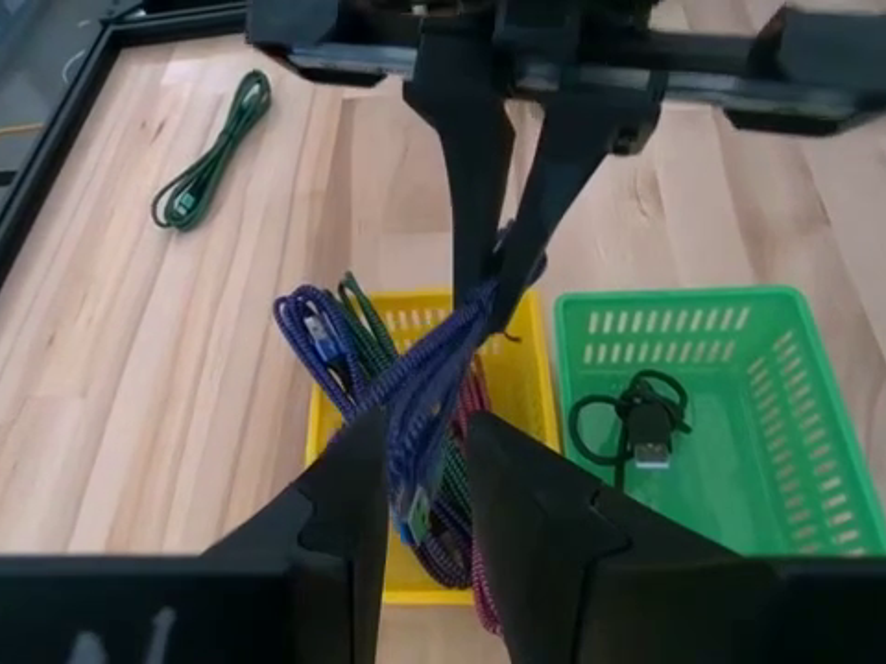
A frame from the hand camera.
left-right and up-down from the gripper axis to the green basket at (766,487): 17.7 centimeters to the right, then 11.0 centimeters down.
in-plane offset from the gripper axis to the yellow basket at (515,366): 6.3 centimeters to the right, then 6.7 centimeters down.
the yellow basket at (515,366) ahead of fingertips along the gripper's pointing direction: 19.6 centimeters.
